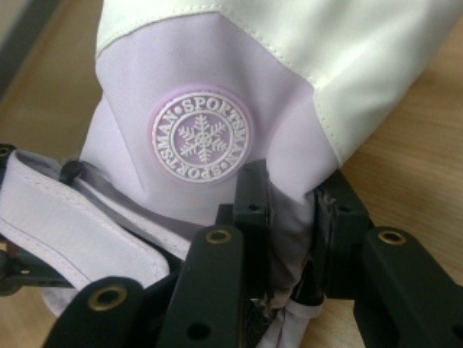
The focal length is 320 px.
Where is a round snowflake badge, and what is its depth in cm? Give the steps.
Pixel: (201, 135)
Endpoints: (158, 158), (246, 114)
Apparent span = √((246 − 158)² + (158 − 114)²) = 98 px
True span ≈ 2.8 cm
Depth = focal length × true span / apparent span = 320 × 2.8 / 98 = 9.1 cm
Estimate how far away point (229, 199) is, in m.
0.099
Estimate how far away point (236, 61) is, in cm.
8.1
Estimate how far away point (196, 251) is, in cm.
6.6
